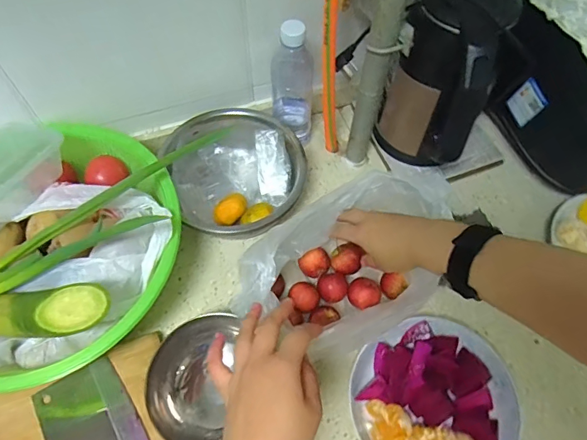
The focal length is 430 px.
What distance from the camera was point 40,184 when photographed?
0.561m

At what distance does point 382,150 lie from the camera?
700mm

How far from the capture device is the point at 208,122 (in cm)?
64.6

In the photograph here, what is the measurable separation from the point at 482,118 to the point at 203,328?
582 mm

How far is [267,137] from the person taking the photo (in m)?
0.629

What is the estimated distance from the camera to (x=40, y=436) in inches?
19.33

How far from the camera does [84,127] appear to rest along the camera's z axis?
58.3 cm

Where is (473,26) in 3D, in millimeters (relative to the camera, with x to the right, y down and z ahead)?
(199, -213, 479)

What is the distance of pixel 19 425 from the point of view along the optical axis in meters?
0.494

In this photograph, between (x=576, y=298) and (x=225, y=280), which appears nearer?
(x=576, y=298)

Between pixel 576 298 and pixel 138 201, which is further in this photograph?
pixel 138 201

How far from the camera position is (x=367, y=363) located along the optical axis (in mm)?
533

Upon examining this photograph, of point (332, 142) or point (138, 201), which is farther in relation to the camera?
point (332, 142)

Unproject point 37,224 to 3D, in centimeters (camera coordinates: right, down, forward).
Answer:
(-29.5, 0.5, 49.9)

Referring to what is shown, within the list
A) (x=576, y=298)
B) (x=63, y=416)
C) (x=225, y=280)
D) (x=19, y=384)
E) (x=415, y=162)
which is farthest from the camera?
(x=415, y=162)

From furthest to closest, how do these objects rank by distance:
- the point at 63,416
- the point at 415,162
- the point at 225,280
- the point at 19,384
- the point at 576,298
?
the point at 415,162, the point at 225,280, the point at 63,416, the point at 19,384, the point at 576,298

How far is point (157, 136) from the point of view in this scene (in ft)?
2.216

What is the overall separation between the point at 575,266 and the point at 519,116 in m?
0.371

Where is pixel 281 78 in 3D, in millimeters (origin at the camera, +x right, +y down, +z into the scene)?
(-17, -202, 619)

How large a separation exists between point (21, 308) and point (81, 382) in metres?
0.135

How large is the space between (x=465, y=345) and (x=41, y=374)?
486 millimetres

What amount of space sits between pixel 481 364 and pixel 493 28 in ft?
1.288

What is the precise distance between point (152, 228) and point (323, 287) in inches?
8.97
